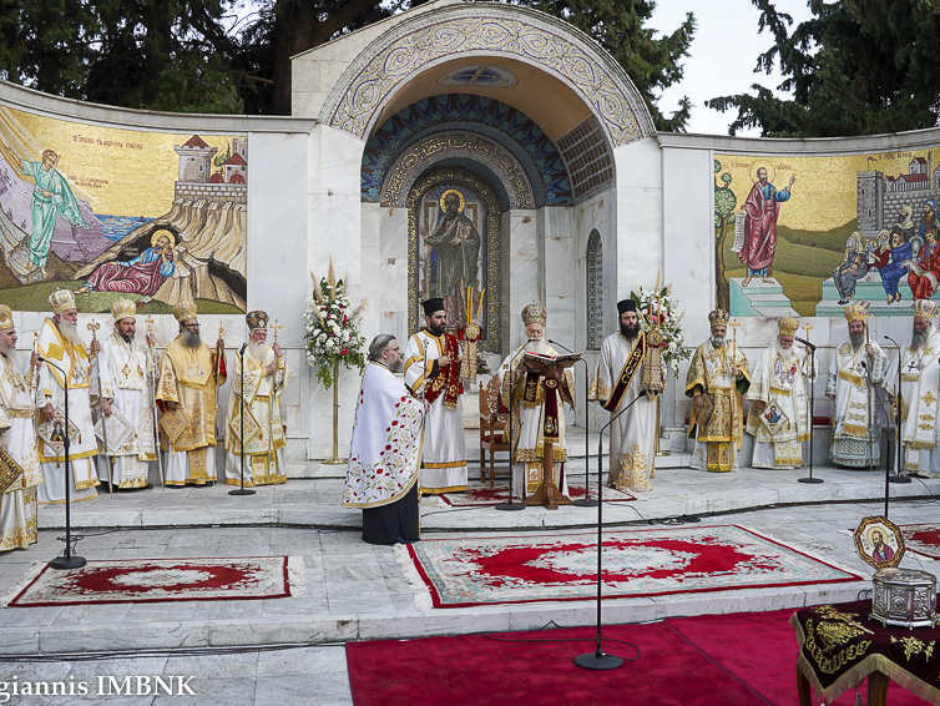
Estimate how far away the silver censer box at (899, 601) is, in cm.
362.3
